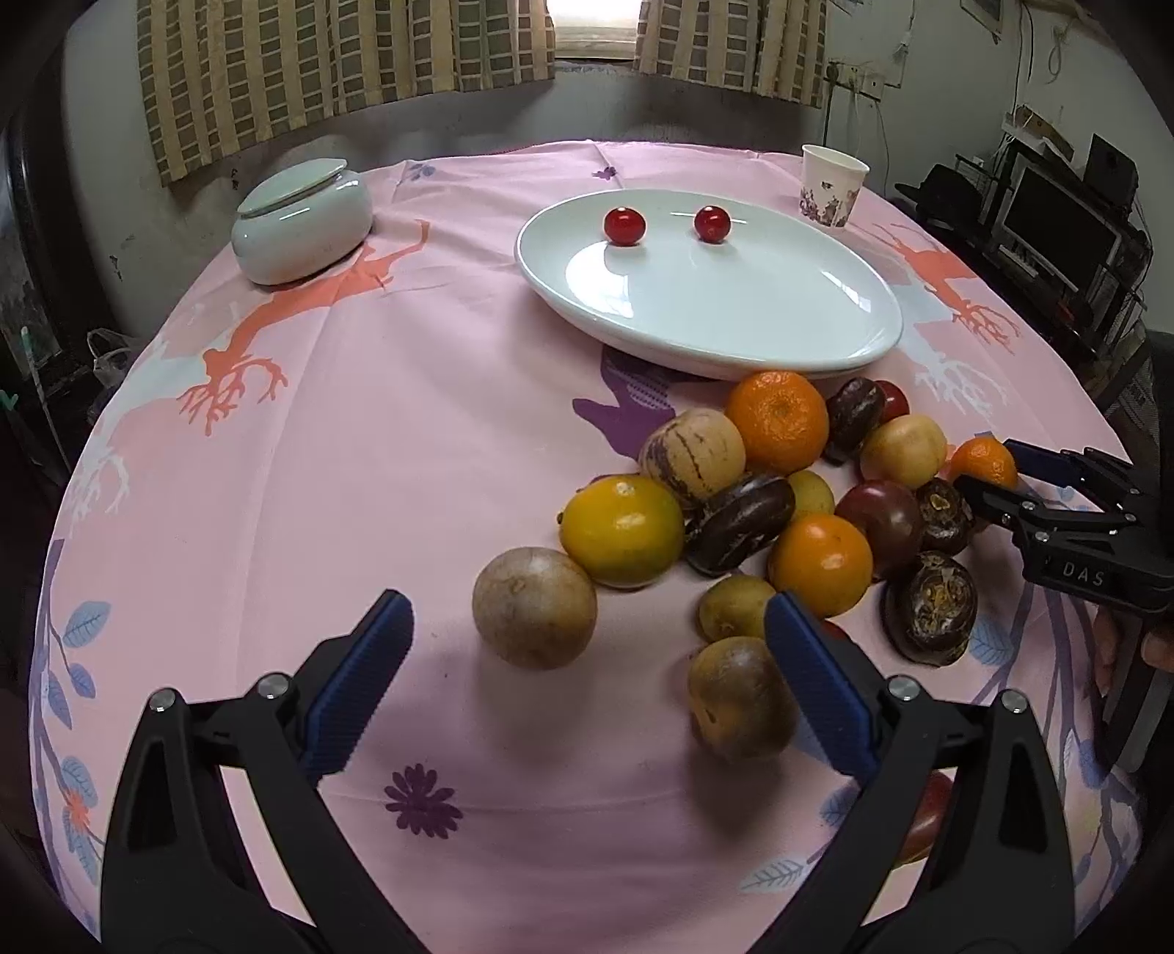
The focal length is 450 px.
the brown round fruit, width approx. 40 millimeters
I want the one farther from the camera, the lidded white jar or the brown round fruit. the lidded white jar
